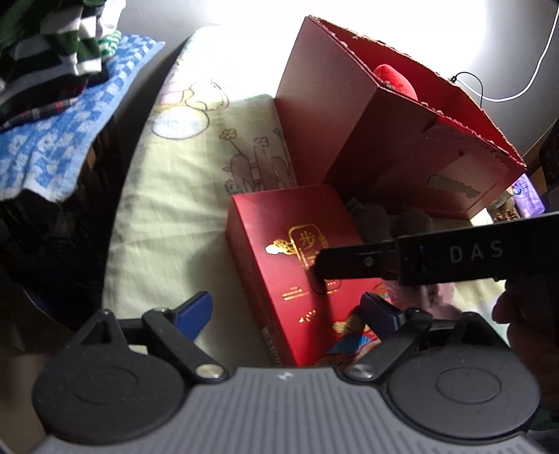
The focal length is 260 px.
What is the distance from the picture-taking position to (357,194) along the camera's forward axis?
0.226 meters

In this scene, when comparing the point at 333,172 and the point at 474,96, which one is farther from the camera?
the point at 474,96

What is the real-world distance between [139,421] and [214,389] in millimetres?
21

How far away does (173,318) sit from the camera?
0.323ft

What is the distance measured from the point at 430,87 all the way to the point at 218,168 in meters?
0.358

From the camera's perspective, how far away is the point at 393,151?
183 mm

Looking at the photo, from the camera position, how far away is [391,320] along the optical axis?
0.329 ft

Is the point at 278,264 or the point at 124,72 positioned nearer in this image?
the point at 278,264

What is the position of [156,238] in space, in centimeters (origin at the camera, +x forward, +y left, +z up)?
(17.8, 9.9, -0.5)

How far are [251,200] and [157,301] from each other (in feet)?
0.305

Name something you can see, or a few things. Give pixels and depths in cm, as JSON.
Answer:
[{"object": "large open red carton", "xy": [412, 139], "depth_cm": 17.3}, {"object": "pale cartoon-print sheet", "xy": [182, 195], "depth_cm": 20.4}]

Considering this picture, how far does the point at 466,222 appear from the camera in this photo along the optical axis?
333 mm

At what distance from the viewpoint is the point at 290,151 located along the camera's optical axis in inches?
10.48

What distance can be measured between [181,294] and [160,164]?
0.124 meters

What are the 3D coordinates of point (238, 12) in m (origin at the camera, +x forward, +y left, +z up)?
(0.438, 0.119, 0.518)

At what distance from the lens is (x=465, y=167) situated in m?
0.213

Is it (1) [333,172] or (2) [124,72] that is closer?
(1) [333,172]

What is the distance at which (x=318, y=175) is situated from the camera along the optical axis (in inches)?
8.27
